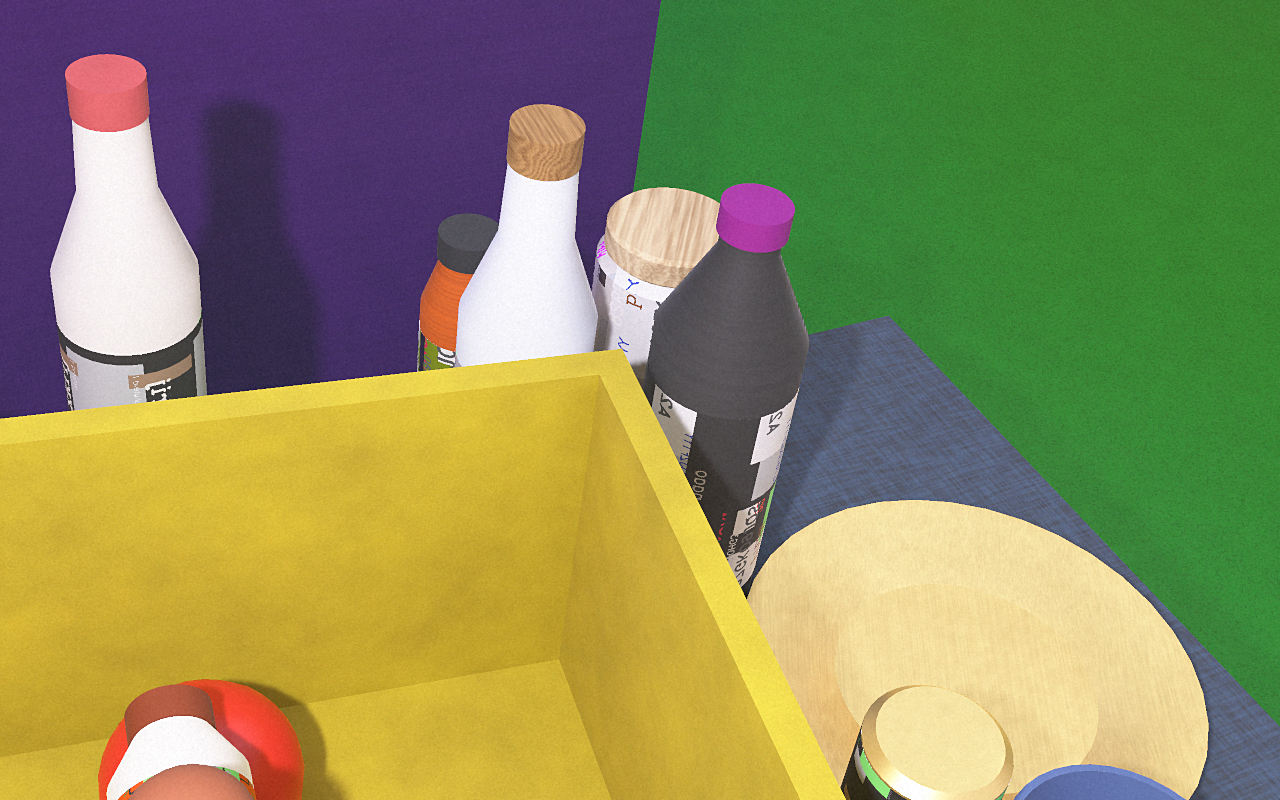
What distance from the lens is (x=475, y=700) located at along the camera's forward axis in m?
0.702

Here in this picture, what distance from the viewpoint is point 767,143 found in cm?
254.1

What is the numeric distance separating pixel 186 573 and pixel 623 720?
0.179 m

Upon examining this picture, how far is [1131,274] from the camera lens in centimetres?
238.7

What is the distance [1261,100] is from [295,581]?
2619mm

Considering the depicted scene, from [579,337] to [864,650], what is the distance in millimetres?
207

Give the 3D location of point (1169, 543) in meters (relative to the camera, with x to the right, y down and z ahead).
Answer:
(0.638, 0.173, 1.948)

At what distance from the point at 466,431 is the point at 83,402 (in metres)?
0.193

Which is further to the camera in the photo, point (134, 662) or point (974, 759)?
point (134, 662)

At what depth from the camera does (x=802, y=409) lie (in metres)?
0.889

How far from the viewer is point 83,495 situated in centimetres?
57.6

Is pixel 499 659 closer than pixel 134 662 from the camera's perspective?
No

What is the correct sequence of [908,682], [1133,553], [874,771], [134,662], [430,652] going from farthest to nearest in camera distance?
[1133,553] → [908,682] → [430,652] → [134,662] → [874,771]

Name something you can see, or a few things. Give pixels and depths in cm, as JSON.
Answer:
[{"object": "bottle", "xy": [122, 254], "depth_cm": 65.3}]

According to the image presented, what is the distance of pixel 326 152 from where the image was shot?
1.101 m

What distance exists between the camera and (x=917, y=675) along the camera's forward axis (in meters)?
0.746

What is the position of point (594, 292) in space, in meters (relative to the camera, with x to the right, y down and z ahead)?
(-0.021, -0.050, 0.750)

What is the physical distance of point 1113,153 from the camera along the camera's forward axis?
2655 millimetres
